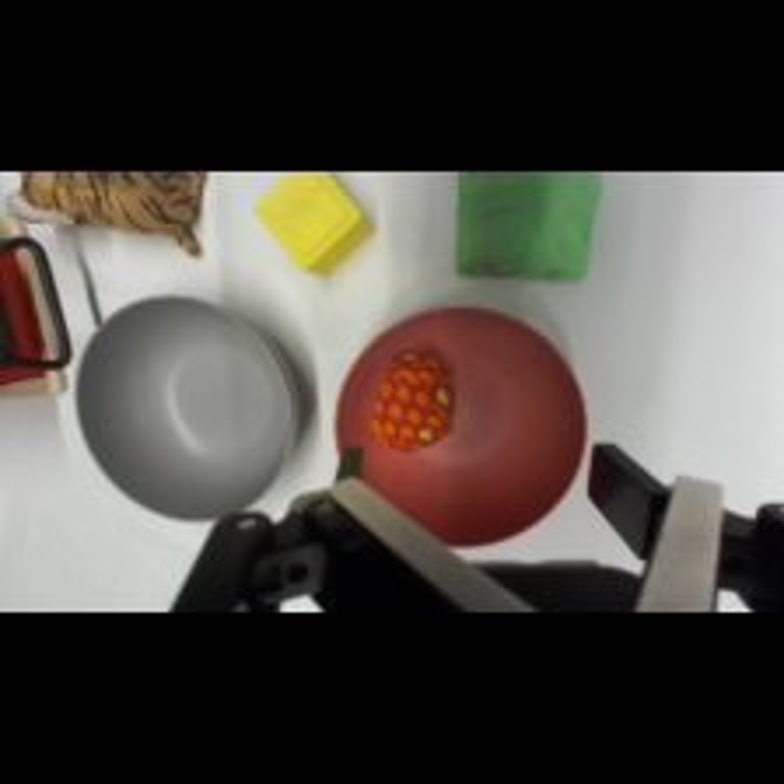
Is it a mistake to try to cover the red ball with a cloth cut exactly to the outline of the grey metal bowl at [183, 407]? no
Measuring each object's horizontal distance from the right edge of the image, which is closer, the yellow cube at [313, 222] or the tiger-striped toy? the yellow cube
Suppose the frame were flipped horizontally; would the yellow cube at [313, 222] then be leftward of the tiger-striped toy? yes
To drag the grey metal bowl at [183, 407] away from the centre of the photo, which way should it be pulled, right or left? left
